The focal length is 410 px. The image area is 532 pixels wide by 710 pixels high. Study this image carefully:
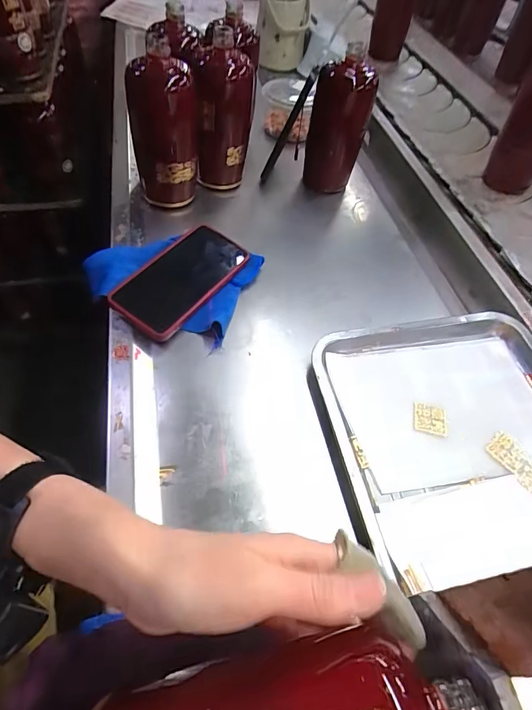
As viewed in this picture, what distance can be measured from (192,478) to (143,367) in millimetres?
128

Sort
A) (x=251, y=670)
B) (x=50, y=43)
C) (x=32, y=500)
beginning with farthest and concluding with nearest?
(x=50, y=43)
(x=32, y=500)
(x=251, y=670)

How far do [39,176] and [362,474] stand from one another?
0.872 m

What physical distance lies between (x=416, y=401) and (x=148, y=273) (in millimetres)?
329

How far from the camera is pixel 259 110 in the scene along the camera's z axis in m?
0.735

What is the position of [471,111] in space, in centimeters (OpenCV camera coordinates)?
(42.4, -50.2, 83.8)

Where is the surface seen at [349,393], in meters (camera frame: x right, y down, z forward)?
(0.086, 0.040, 0.422)

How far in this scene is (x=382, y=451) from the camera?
1.287ft

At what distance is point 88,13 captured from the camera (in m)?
1.148

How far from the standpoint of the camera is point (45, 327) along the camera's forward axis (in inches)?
44.41

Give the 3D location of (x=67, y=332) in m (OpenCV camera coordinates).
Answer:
(-0.563, -0.063, 1.153)

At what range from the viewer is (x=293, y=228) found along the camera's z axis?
0.629 metres

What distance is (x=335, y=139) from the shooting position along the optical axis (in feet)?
2.144

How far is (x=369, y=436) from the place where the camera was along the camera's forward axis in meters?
0.399

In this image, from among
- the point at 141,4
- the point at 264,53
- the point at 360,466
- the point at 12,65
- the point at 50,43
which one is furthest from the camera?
the point at 141,4

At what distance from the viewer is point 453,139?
0.787 meters

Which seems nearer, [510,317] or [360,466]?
[360,466]

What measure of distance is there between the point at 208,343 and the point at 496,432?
312 mm

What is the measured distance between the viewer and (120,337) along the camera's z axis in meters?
0.437

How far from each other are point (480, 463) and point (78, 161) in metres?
0.872

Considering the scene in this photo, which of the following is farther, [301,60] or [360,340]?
[301,60]

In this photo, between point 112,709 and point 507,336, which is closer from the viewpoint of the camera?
point 112,709

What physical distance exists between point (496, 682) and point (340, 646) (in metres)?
0.072
